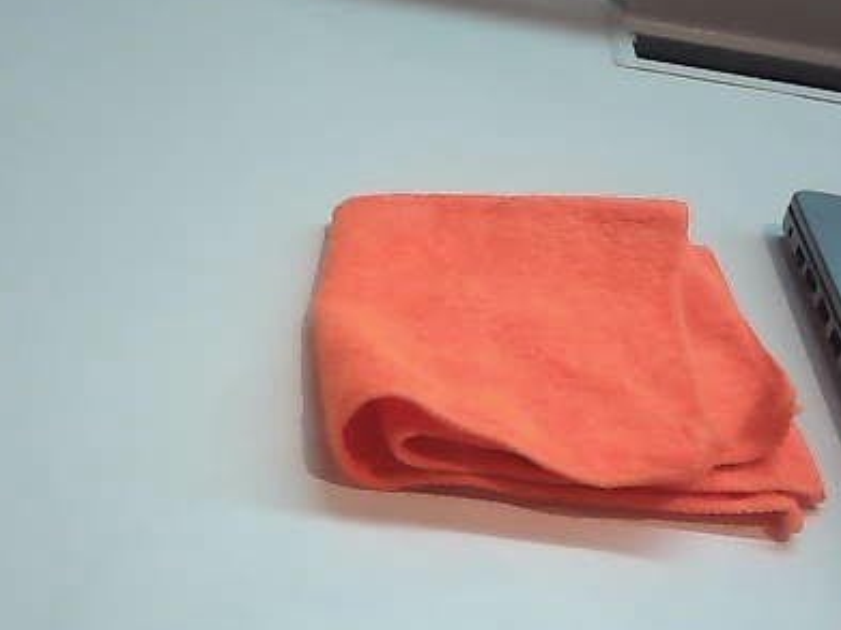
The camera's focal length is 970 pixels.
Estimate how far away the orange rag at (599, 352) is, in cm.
32.7
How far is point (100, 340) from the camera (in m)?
0.327
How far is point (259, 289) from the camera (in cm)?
36.2
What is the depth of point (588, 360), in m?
0.332
